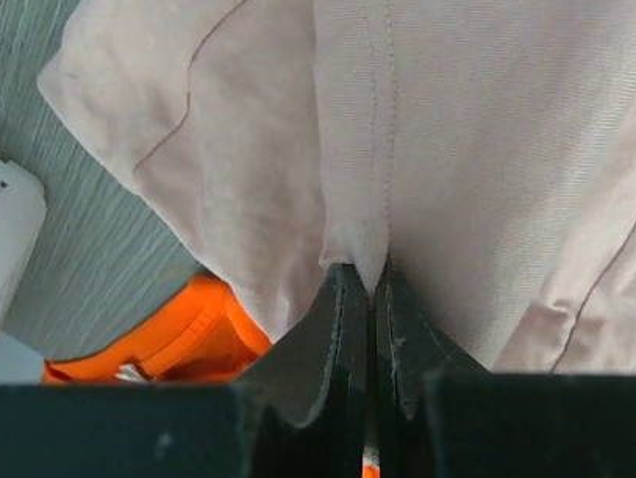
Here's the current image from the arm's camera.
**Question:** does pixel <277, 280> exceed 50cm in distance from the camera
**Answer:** no

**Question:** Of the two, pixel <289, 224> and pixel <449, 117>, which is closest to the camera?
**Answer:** pixel <449, 117>

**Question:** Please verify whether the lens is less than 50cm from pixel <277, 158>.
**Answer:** yes

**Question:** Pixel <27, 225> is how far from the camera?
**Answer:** 29.0cm

